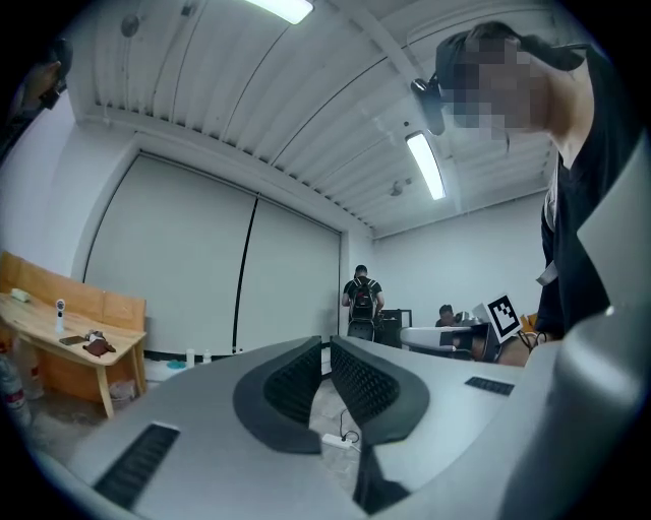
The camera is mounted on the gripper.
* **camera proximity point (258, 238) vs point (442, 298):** point (258, 238)
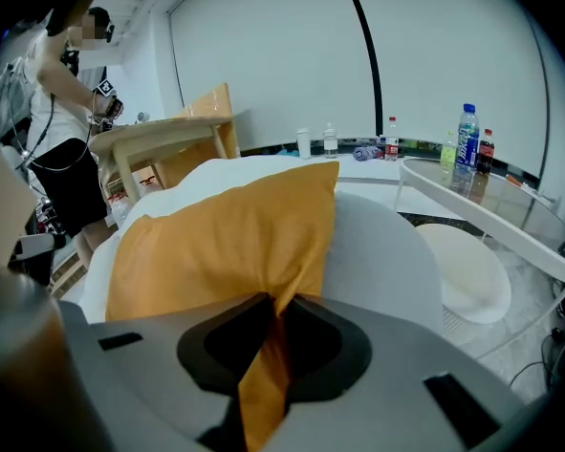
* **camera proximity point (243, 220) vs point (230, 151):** point (243, 220)
